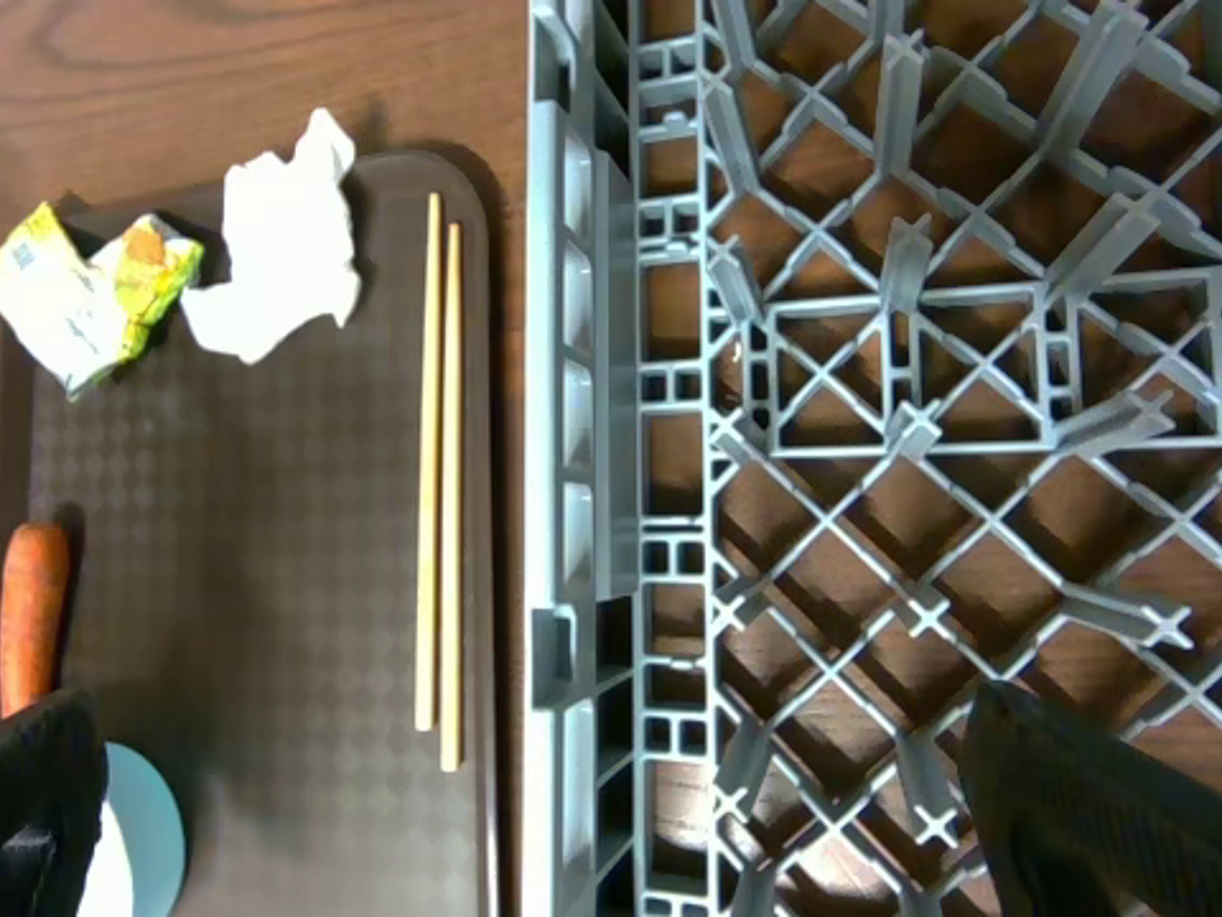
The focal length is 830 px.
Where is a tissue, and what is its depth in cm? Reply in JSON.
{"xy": [286, 217], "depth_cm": 38.2}
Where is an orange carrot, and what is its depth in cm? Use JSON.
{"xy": [36, 548], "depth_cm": 42.0}
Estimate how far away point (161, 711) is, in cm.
41.1
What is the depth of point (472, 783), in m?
0.35
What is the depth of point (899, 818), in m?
0.29
